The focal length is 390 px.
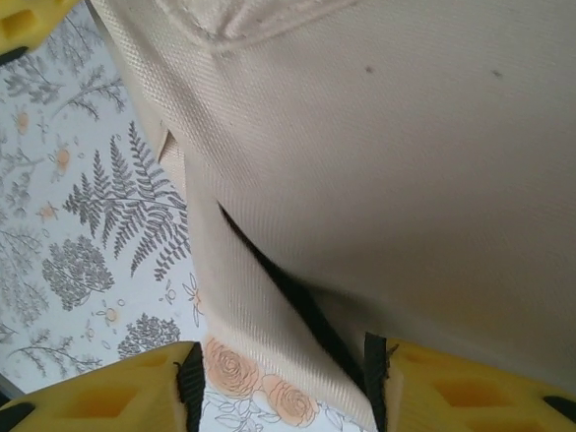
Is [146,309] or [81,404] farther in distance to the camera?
[146,309]

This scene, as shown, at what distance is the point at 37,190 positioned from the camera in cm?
29.2

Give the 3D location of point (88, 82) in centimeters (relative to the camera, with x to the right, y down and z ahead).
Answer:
(-14.2, -9.5, 26.7)

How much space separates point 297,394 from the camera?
207 millimetres

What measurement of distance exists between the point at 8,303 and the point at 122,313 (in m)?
0.130

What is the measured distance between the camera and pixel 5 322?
1.028ft

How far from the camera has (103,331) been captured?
0.873 feet

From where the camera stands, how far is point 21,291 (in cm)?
30.4

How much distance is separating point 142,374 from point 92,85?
25.4 centimetres

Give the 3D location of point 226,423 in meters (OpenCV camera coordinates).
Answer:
(-0.036, 0.123, 0.226)

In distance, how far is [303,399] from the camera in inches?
8.09

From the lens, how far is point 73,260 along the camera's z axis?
277 millimetres

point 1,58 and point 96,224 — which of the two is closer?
point 1,58

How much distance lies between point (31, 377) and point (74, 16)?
0.918ft

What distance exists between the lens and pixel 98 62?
262mm

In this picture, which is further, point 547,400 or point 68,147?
point 68,147

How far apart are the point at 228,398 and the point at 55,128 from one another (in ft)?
0.752

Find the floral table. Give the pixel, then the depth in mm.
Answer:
[92, 222], 268 mm
